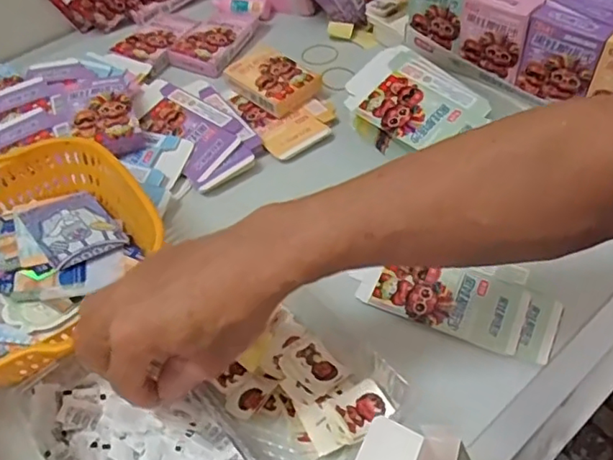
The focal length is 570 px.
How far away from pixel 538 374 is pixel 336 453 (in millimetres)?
166

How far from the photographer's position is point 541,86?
1.809ft

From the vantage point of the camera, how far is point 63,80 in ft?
2.068

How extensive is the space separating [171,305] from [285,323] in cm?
16.1

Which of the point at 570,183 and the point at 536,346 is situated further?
the point at 536,346

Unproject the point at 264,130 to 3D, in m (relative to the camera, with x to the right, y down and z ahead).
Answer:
(-0.045, -0.107, 0.610)

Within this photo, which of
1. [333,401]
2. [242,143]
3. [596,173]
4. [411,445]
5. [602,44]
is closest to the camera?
[596,173]

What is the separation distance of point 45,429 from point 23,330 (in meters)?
0.092

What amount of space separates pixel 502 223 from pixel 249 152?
12.99 inches

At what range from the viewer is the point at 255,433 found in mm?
415

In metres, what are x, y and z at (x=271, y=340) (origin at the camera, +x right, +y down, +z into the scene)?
(-0.028, 0.087, 0.450)

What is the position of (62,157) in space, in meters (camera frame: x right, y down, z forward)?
(-0.221, -0.065, 0.516)

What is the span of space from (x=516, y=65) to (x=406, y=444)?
0.398 m

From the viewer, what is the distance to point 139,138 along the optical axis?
58.0 centimetres

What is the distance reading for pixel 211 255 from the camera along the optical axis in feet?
1.039

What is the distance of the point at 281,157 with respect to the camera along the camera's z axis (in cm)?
59.0

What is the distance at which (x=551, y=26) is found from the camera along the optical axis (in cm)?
50.9

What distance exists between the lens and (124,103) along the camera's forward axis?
0.592 meters

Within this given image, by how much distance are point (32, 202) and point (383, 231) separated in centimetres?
36.6

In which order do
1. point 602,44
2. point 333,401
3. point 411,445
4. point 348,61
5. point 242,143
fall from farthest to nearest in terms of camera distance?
point 348,61
point 242,143
point 602,44
point 333,401
point 411,445

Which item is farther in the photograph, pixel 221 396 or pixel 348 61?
pixel 348 61

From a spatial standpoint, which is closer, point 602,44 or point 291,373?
point 291,373

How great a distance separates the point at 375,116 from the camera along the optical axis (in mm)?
555
